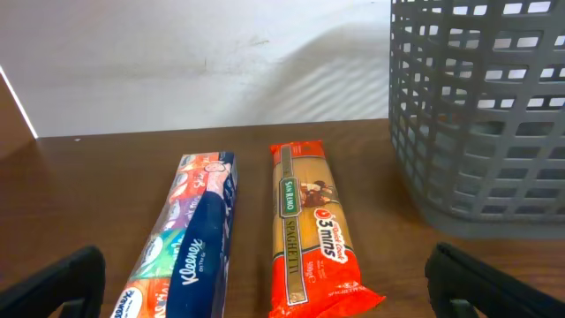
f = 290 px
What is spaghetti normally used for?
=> Cooking and eating as a meal
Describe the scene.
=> Two packages lie side by side on a dark brown wooden surface, with a grey plastic basket standing to the right. A plain pale wall is behind them. Dark gripper fingers show at the lower left and right edges.
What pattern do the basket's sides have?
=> A grid of rectangular holes
How far is the Kleenex pack at 191,238 located from the orange spaghetti packet at 314,238?
=> Somewhere around 118 millimetres.
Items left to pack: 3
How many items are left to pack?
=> There are 3 items left to pack.
